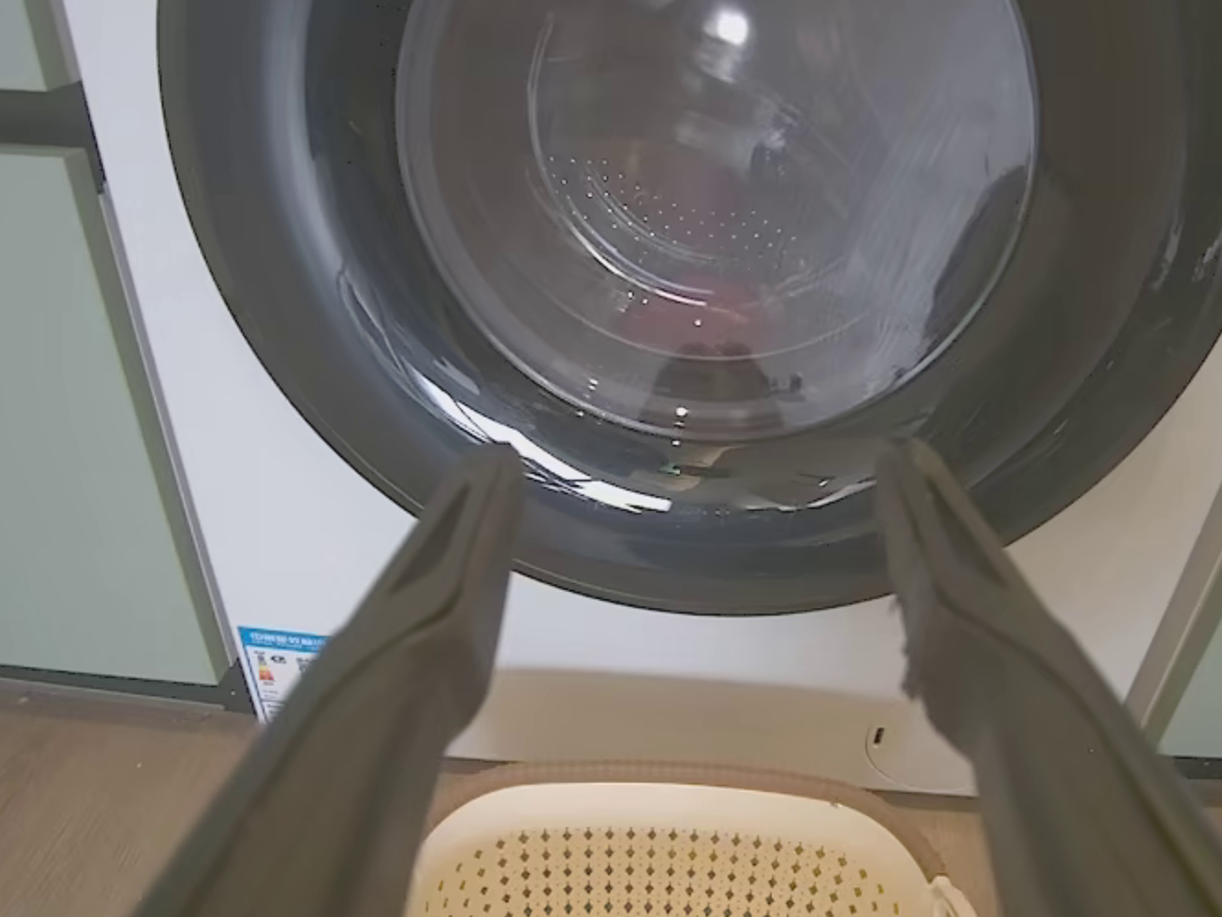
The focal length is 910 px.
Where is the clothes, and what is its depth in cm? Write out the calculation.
Location: (677, 316)
Edges: (620, 314), (778, 320)
Size in the image = sqrt((778 - 620)^2 + (320 - 314)^2) = 158 px
Real size: about 8.6 cm
Distance = focal length * real size / size in the image = 910 * 8.6 / 158 = 49.5 cm
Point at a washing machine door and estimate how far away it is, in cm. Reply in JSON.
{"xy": [732, 109], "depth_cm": 43.3}
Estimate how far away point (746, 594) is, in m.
0.51
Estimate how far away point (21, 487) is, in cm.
55.6
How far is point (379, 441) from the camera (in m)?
0.48
